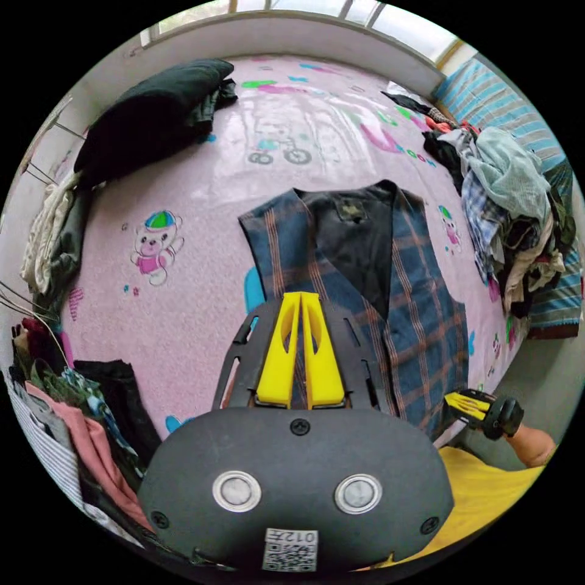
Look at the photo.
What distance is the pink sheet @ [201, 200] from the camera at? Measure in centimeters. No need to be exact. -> roughly 25 cm
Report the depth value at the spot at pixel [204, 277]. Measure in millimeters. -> roughly 238 mm
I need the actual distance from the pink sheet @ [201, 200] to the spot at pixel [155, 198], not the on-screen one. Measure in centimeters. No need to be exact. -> roughly 11 cm
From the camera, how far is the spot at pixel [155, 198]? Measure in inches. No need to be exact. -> roughly 9 in
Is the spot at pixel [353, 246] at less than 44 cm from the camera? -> yes
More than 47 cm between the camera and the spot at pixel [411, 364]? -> no
